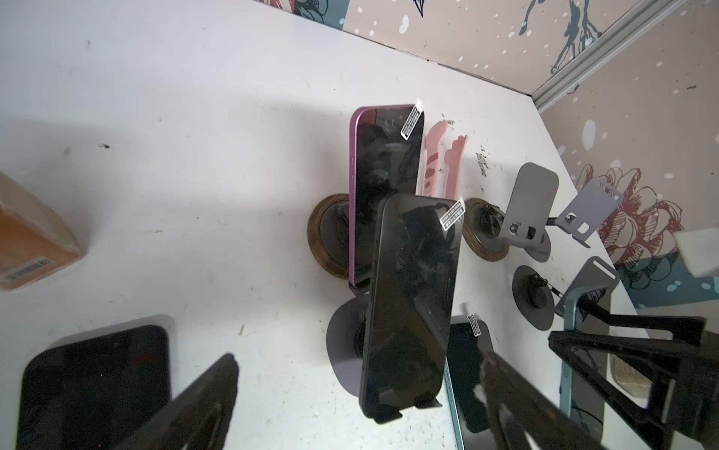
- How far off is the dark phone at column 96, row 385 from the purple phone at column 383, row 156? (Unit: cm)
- Measured point to point, the purple phone at column 383, row 156 and the dark phone at column 96, row 385 are 23.9 cm apart.
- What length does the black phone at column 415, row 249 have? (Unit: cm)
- Based on the photo, the length of the black phone at column 415, row 249 is estimated at 14.9 cm.
